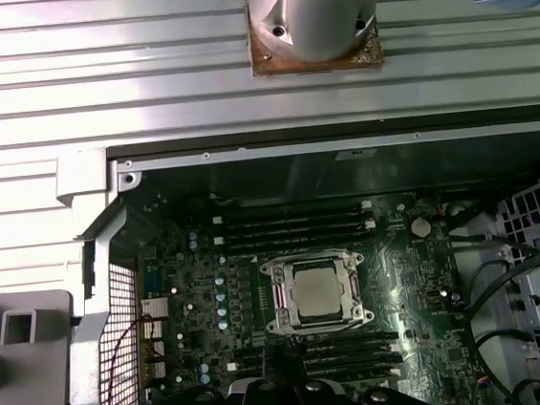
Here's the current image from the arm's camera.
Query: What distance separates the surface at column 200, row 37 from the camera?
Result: about 46.4 cm
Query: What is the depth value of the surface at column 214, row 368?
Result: about 34.6 cm
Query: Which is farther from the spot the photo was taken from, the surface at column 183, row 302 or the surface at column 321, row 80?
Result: the surface at column 321, row 80
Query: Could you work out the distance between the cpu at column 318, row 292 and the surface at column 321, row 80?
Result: about 24.5 cm
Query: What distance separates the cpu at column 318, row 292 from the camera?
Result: about 36.2 cm
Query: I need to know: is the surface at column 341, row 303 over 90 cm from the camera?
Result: no
